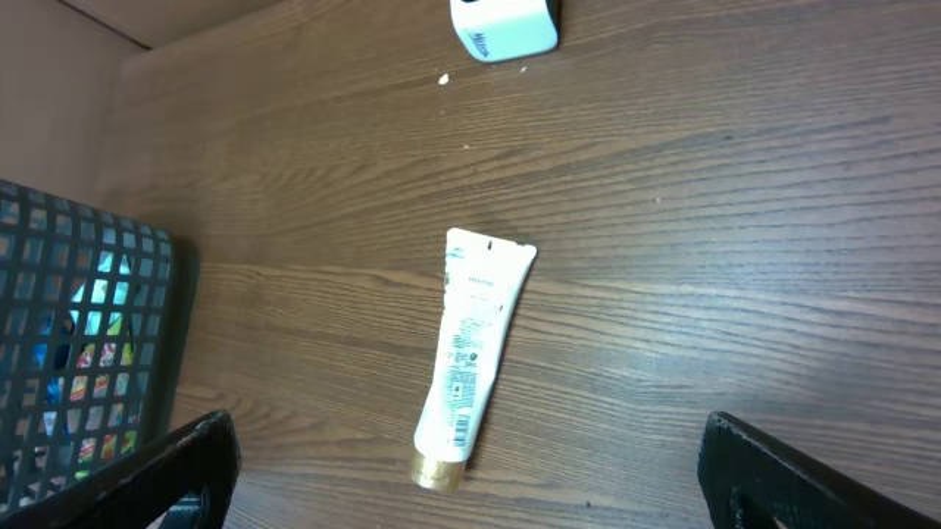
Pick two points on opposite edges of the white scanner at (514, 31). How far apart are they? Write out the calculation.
Real size: about 9.3 cm
Edge pixels: (455, 31), (557, 31)
Size in pixels = 557 - 455 = 102 px
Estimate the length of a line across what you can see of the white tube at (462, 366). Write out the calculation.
Real size: about 21.3 cm
Edge pixels: (434, 488), (493, 236)
Size in pixels = sqrt((493 - 434)^2 + (488 - 236)^2) = 259 px
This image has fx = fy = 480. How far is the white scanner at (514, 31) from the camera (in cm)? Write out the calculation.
Depth = focal length * real size / size in pixels = 480 * 9.3 / 102 = 43.8 cm
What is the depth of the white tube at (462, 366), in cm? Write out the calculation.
Depth = focal length * real size / size in pixels = 480 * 21.3 / 259 = 39.5 cm
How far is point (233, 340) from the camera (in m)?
0.601
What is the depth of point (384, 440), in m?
0.464
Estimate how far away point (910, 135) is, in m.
0.305
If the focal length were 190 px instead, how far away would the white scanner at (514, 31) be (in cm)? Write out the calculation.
Depth = focal length * real size / size in pixels = 190 * 9.3 / 102 = 17.3 cm
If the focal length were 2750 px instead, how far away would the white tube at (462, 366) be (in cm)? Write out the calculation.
Depth = focal length * real size / size in pixels = 2750 * 21.3 / 259 = 226.2 cm
